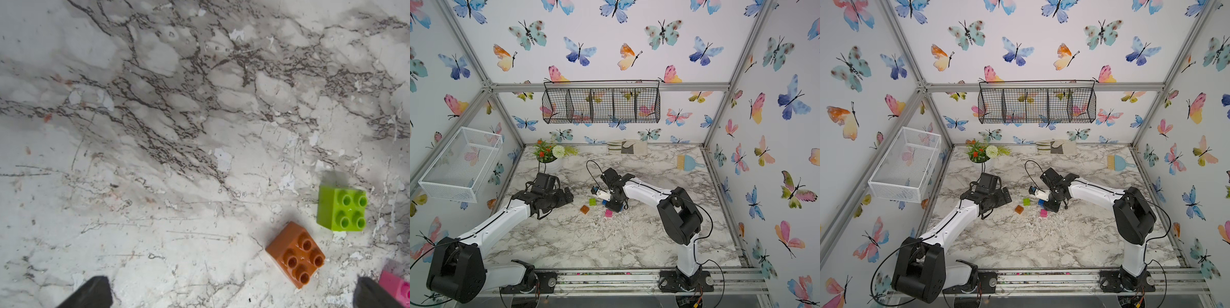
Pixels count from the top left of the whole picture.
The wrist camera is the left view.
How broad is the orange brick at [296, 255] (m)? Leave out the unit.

0.03

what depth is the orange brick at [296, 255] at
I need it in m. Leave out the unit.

0.19

